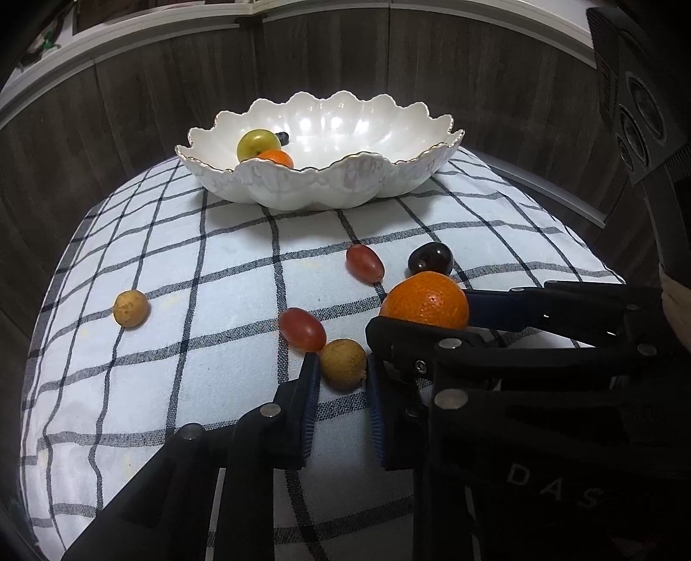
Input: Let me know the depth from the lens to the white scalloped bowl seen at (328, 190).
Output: ~0.164 m
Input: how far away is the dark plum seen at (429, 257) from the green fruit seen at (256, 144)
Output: ~0.207 m
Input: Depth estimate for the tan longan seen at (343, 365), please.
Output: ~0.110 m
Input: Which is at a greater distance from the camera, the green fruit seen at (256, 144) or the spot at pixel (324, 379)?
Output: The green fruit seen at (256, 144)
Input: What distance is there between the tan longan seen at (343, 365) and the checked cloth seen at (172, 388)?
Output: ~0.096 m
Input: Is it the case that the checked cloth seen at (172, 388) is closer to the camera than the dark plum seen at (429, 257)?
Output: Yes
